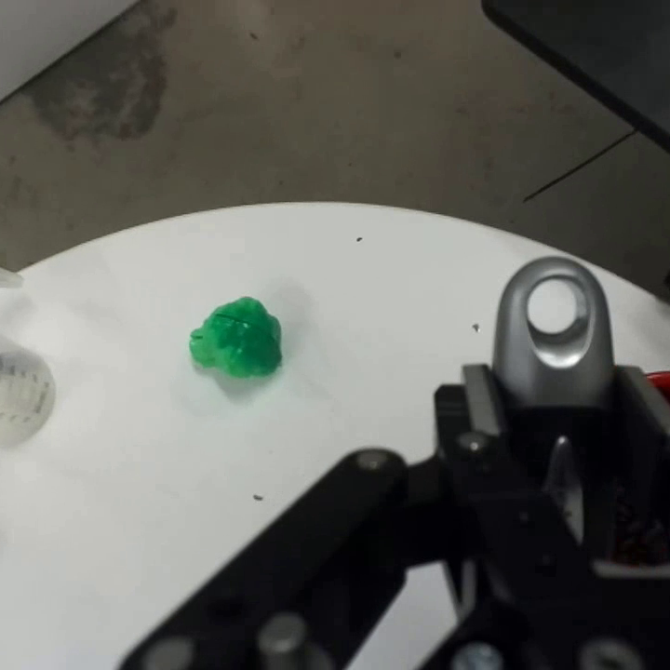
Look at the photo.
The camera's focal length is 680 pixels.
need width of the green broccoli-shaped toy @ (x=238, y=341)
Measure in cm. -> approx. 5.8 cm
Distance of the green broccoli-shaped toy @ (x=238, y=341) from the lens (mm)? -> approx. 417 mm
